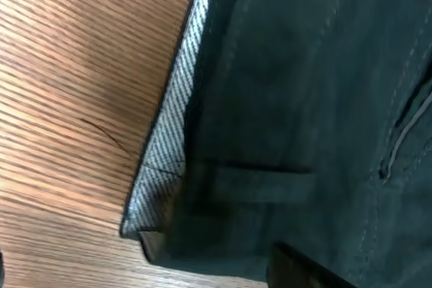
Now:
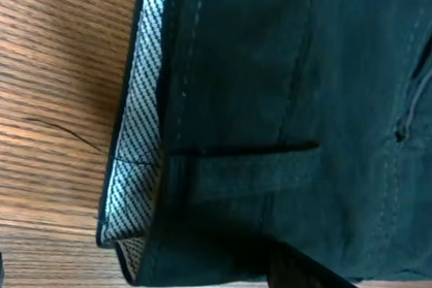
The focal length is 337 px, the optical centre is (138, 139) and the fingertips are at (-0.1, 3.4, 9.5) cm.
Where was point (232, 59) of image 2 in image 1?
[248, 93]
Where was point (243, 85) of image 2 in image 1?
[255, 115]
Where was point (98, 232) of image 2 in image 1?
[121, 226]
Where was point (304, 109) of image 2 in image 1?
[303, 141]
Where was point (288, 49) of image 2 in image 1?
[293, 93]
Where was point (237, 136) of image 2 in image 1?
[248, 155]
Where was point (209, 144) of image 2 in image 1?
[227, 158]
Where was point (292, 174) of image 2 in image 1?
[289, 191]
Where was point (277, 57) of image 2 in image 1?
[284, 99]
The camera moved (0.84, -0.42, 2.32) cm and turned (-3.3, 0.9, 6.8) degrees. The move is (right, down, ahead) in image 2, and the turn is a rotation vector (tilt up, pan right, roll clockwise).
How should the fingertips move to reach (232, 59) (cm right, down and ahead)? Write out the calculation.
Match in image 1: (248, 93)
Lens distortion: small
With the camera's turn undone = (248, 93) rotated by (3.3, -0.9, -6.8) degrees = (236, 61)
Shift in x = 236 - 232 = 4 px, too small to triangulate
Depth ≈ 10.8 cm
Right of the camera = (x - centre x) · depth / focal length = (232 - 138) · 10.8 / 337 = 3.0 cm
Down from the camera = (y - centre y) · depth / focal length = (59 - 139) · 10.8 / 337 = -2.6 cm
From the fingertips = (right, down, depth) - fingertips = (3.0, -2.6, 10.8) - (-0.1, 3.4, 9.5) = (3.1, -6.0, 1.3) cm
Is that point where the fingertips would close? no
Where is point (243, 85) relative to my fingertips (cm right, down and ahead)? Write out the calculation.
Match in image 1: (255, 115)
Lens distortion: small
With the camera's turn undone = (255, 115) rotated by (3.3, -0.9, -6.8) degrees = (245, 82)
Shift in y = 82 - 85 = -3 px, too small to triangulate
Depth ≈ 11.1 cm
Right of the camera = (x - centre x) · depth / focal length = (243 - 138) · 11.1 / 337 = 3.5 cm
Down from the camera = (y - centre y) · depth / focal length = (85 - 139) · 11.1 / 337 = -1.8 cm
From the fingertips = (right, down, depth) - fingertips = (3.5, -1.8, 11.1) - (-0.1, 3.4, 9.5) = (3.6, -5.2, 1.6) cm
Is that point where the fingertips would close? no
